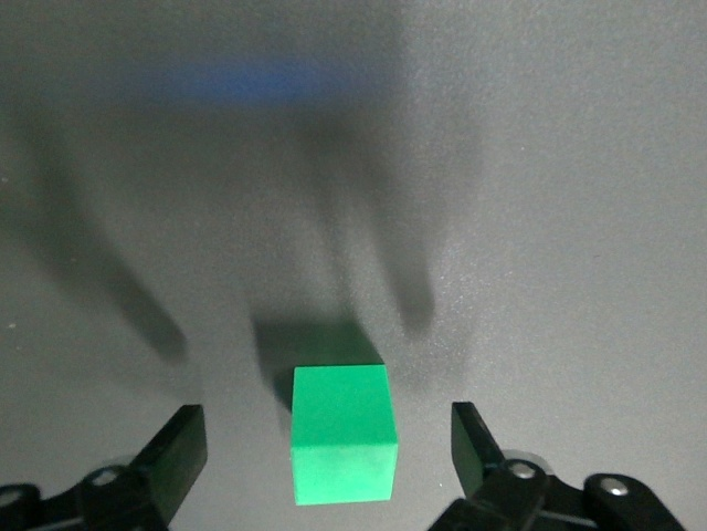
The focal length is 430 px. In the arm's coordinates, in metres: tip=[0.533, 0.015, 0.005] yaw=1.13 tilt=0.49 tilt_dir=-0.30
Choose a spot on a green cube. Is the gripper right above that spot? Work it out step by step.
Green cube: pixel (343, 434)
Going straight down, the gripper lands at: (330, 432)
Offset right in the image: about 0.006 m
Offset up in the image: about 0.023 m
Image right, in the arm's axes = (cos(yaw), sin(yaw)) = (cos(1.13), sin(1.13)) = (0.427, 0.904)
Image up, in the arm's axes = (-sin(yaw), cos(yaw)) = (-0.904, 0.427)
Move = offset right * image right + offset up * image up = 0.006 * (0.427, 0.904) + 0.023 * (-0.904, 0.427) = (-0.018, 0.015) m
Target = tip + move = (0.533, 0.015) + (-0.018, 0.015) = (0.515, 0.030) m
Length of the move = sqrt((-0.018)^2 + 0.015^2) = 0.023 m
Lined up (within 0.02 m)? 0.023 >= 0.02, so no
